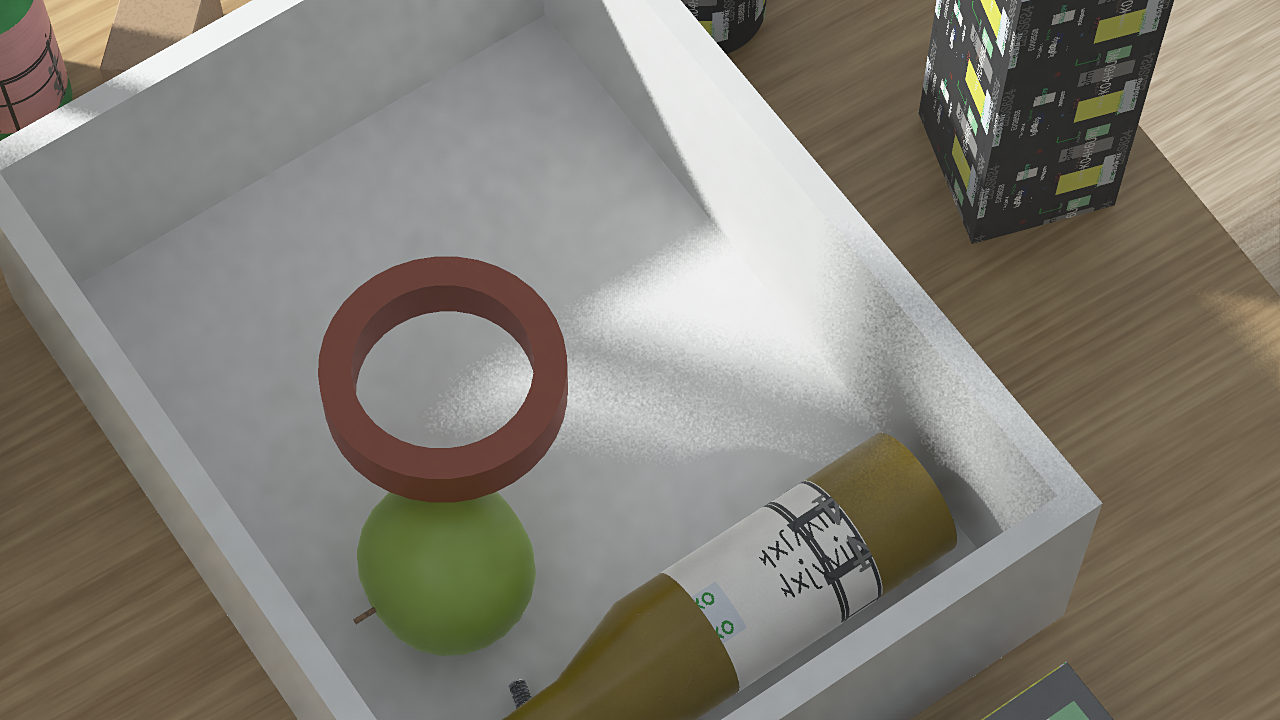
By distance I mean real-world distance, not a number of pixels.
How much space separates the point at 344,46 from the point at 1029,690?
0.42 m

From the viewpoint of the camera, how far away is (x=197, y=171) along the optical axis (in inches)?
52.05

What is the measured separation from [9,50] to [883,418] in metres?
0.43

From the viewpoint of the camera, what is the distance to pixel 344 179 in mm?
1360

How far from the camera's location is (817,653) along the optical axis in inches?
49.33

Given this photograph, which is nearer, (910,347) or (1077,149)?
(910,347)

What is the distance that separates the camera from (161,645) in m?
1.26

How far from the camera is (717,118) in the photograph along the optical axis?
126.7 cm

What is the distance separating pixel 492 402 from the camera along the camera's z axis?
130.8cm

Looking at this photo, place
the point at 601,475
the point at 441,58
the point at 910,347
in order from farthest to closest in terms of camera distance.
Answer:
the point at 441,58 → the point at 601,475 → the point at 910,347

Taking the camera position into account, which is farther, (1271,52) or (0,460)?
(1271,52)

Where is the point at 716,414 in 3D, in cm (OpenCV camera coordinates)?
(3.4, 2.5, 130.5)

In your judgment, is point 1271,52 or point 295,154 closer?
point 295,154

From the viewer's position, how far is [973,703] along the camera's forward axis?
124.6 cm

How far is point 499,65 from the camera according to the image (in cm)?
138.9

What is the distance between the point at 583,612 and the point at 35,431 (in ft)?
0.86

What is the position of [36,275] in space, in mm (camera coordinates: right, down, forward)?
(-251, -35, 1204)

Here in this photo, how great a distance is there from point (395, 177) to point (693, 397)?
0.593 feet

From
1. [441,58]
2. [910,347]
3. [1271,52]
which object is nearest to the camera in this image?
[910,347]

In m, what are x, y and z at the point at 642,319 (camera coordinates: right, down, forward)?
(0.001, -0.019, 1.327)

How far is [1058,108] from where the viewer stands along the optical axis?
4.120 ft

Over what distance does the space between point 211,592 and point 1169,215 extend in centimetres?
47.5

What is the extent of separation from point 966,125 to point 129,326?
39.2 centimetres
